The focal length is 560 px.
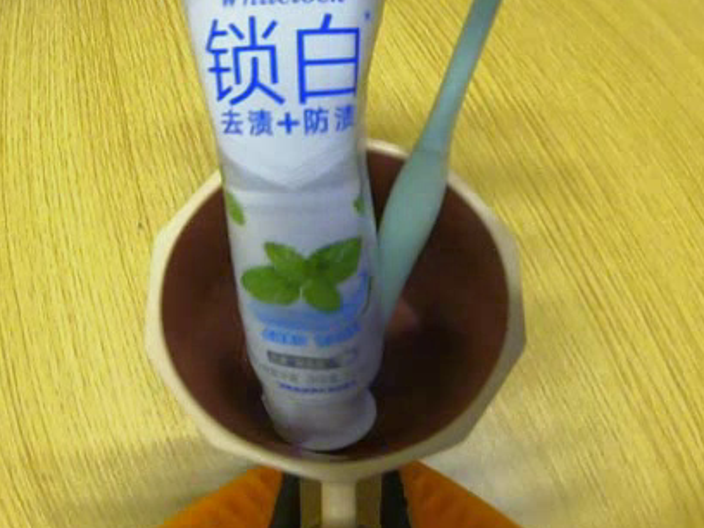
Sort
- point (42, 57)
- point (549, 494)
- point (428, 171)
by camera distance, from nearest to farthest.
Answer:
1. point (428, 171)
2. point (549, 494)
3. point (42, 57)

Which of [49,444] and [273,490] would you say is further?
[49,444]

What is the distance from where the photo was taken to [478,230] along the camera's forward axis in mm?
119

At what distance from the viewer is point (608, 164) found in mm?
230

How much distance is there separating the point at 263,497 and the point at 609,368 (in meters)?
0.142

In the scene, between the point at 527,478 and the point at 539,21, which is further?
the point at 539,21

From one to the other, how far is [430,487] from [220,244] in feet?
0.287

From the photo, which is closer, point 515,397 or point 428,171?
point 428,171

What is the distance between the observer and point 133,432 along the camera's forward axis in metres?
0.183

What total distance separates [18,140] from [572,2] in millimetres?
314

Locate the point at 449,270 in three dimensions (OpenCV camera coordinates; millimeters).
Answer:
(24, 2, 136)

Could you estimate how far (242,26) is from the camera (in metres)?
0.067

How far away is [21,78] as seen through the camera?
24.0cm

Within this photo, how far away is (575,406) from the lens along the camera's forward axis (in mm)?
191

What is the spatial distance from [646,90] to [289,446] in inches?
10.37

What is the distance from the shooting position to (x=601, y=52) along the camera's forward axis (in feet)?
0.845

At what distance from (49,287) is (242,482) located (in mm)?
127

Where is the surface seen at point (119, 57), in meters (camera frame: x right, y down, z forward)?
(-0.118, -0.117, 0.244)

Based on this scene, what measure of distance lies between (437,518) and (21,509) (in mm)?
163

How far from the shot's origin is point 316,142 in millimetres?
78

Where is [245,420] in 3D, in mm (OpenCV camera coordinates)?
(-23, 39, 115)

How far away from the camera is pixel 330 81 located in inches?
2.87

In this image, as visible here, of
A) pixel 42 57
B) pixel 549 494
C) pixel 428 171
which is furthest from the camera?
pixel 42 57
